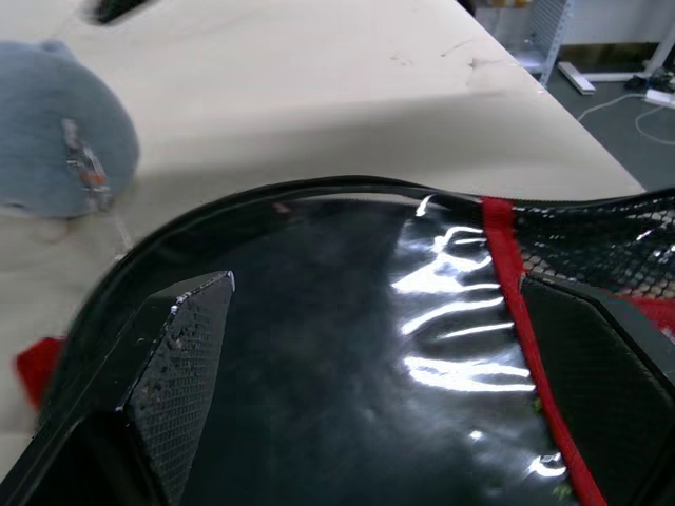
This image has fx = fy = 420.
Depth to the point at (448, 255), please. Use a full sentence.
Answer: Looking through the camera, the point at (448, 255) is about 17.9 centimetres away.
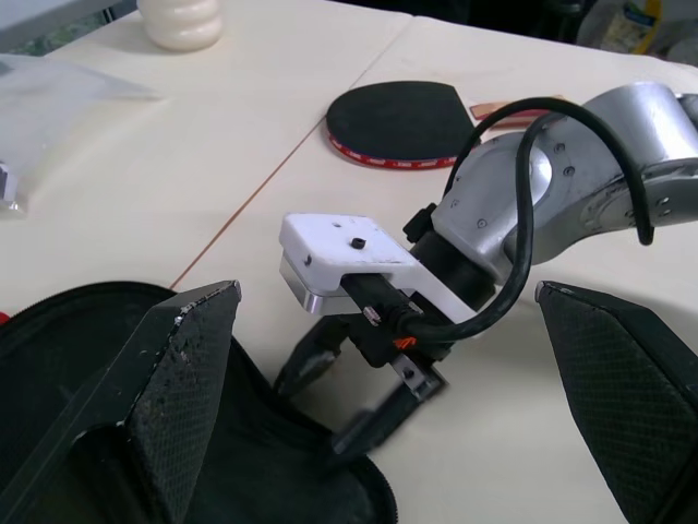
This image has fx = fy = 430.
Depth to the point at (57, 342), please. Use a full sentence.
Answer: Looking through the camera, the point at (57, 342) is about 26.8 centimetres away.
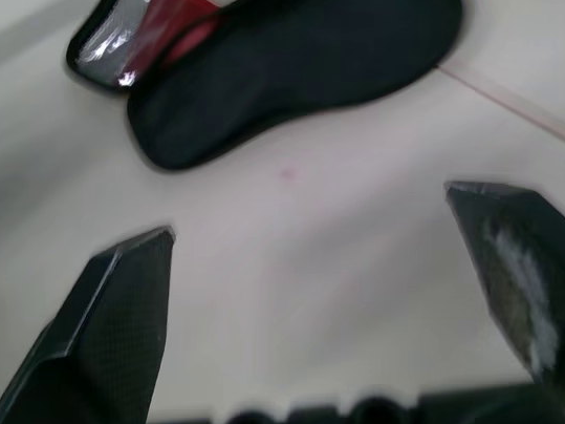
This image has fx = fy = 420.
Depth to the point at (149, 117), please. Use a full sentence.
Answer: Looking through the camera, the point at (149, 117) is about 29.7 centimetres away.
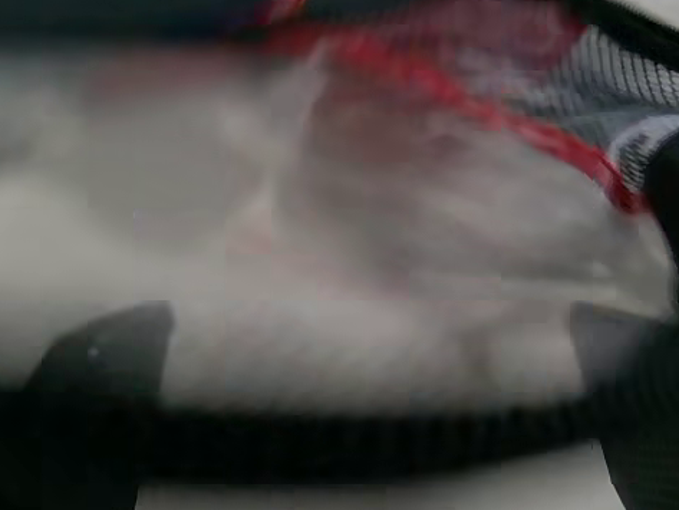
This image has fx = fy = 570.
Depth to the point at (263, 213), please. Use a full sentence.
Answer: Looking through the camera, the point at (263, 213) is about 16.4 centimetres away.
